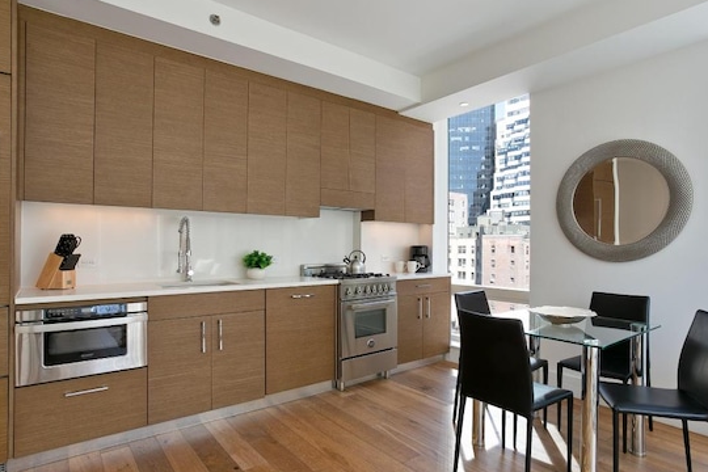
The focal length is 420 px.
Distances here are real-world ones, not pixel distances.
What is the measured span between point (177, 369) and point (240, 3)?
8.46 ft

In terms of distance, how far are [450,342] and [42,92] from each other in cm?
417

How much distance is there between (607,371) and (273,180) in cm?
289

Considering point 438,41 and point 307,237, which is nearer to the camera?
point 438,41

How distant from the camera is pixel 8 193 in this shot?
7.59 feet

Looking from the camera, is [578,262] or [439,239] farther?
[439,239]

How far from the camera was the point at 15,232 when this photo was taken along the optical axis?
7.97ft

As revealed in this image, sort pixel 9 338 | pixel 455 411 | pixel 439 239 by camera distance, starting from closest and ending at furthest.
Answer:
1. pixel 9 338
2. pixel 455 411
3. pixel 439 239

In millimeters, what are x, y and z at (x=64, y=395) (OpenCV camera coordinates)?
(-1675, 927, 2446)

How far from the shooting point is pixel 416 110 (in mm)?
4424

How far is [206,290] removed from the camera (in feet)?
9.62

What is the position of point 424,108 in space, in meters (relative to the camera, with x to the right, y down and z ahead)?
(0.72, -1.31, 4.34)

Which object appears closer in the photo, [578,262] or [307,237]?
[578,262]

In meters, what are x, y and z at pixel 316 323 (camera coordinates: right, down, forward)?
(-0.31, 0.74, 3.53)

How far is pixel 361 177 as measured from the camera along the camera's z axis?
420 centimetres

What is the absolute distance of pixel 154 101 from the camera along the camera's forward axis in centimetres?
305

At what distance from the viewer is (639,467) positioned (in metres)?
2.32

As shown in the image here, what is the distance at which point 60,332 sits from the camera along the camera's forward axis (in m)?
2.45

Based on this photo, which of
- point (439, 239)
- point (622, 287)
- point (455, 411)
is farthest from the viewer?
point (439, 239)

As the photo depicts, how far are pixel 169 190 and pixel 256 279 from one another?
1020mm

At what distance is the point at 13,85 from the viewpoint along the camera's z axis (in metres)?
2.35

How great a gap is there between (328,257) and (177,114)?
76.1 inches

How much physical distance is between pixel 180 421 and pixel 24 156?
76.7 inches
